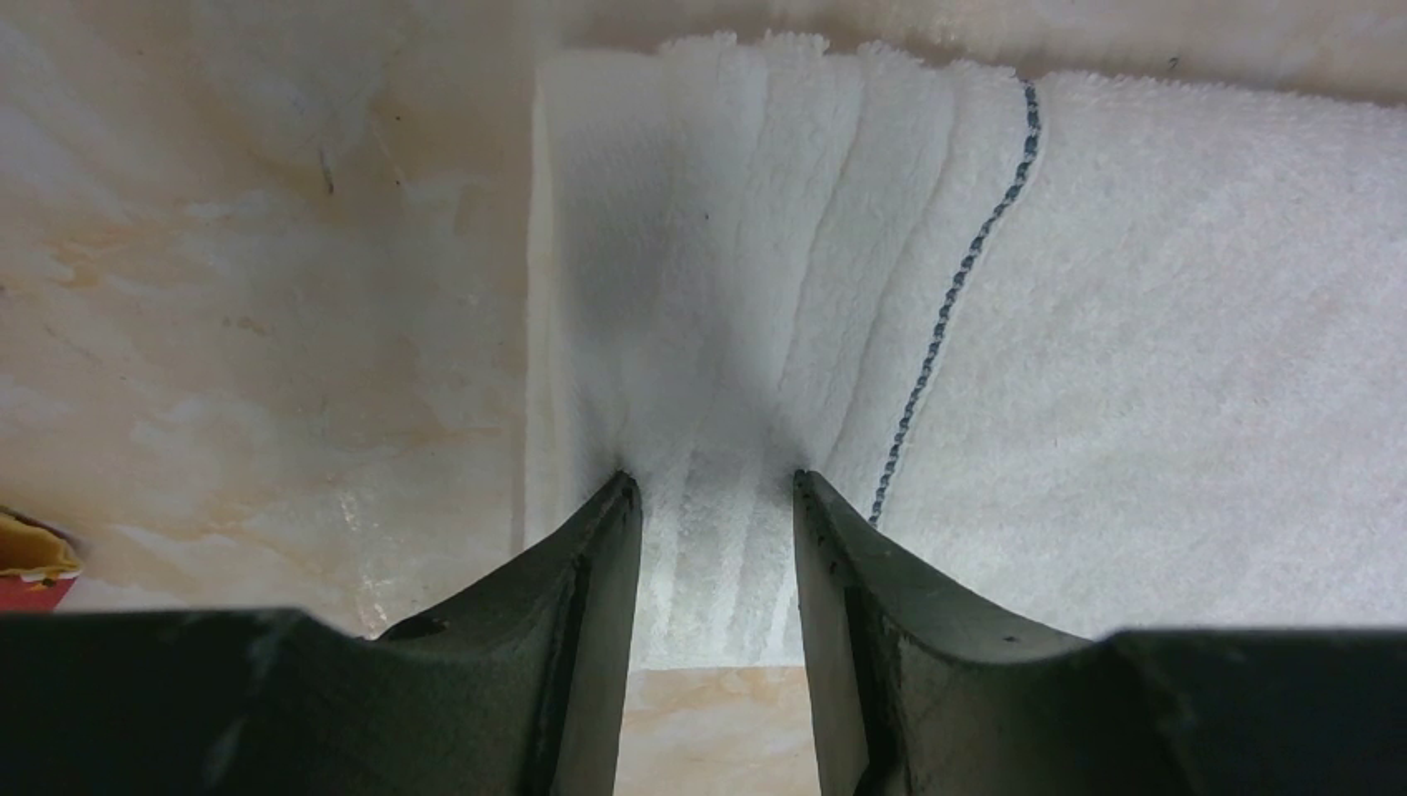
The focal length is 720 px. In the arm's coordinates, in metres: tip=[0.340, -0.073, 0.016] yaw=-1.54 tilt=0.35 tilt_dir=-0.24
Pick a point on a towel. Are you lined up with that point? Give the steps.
Towel: pixel (994, 291)
Going straight down, the gripper lands at: (713, 478)
Gap right in the picture ~ 0.053 m
Gap up in the picture ~ 0.041 m
Picture right, in the arm's axes = (cos(yaw), sin(yaw)) = (cos(-1.54), sin(-1.54)) = (0.031, -1.000)
Picture up, in the arm's axes = (-sin(yaw), cos(yaw)) = (1.000, 0.031)
Move = gap right * picture right + gap up * picture up = 0.053 * (0.031, -1.000) + 0.041 * (1.000, 0.031) = (0.043, -0.052) m
Goal = tip + move = (0.340, -0.073) + (0.043, -0.052) = (0.383, -0.125) m
Length of the move = sqrt(0.043**2 + (-0.052)**2) = 0.067 m
Lined up (within 0.02 m)? 0.067 >= 0.02, so no
